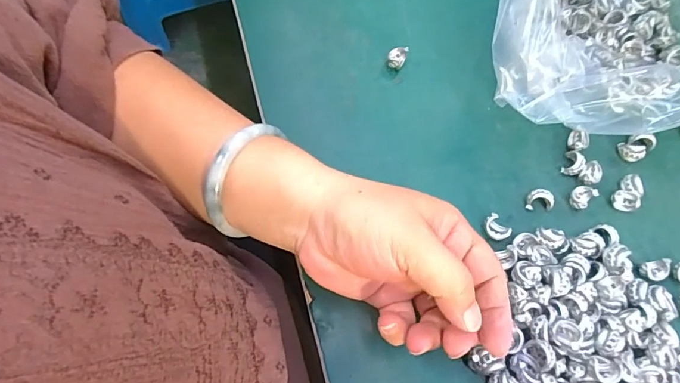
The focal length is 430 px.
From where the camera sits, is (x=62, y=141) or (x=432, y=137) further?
(x=432, y=137)

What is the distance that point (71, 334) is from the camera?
0.147 m

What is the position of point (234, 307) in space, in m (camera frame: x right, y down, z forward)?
(-0.053, 0.059, 0.224)

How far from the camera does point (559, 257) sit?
0.904 ft

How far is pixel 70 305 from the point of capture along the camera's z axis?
15.0cm

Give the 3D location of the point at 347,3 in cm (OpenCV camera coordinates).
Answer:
(0.7, -16.1, 36.7)

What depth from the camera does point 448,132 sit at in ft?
1.045

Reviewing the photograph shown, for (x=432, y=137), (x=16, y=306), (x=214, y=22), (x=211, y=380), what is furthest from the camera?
(x=214, y=22)

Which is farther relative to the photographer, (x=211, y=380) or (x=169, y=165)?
(x=169, y=165)

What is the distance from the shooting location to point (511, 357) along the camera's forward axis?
0.251 metres

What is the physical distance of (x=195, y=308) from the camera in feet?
0.643

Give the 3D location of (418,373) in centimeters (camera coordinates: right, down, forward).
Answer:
(4.8, 11.0, 25.9)

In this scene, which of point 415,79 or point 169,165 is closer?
point 169,165

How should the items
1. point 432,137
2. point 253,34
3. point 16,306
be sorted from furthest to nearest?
point 253,34 → point 432,137 → point 16,306

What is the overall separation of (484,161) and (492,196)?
0.027 m

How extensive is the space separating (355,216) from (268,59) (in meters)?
0.197

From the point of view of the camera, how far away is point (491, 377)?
9.74 inches

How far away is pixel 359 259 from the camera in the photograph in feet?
0.658

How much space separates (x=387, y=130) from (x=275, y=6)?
15.1cm

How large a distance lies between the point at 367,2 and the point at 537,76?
0.164 metres

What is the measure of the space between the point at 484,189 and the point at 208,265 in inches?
7.55

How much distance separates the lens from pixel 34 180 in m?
0.164
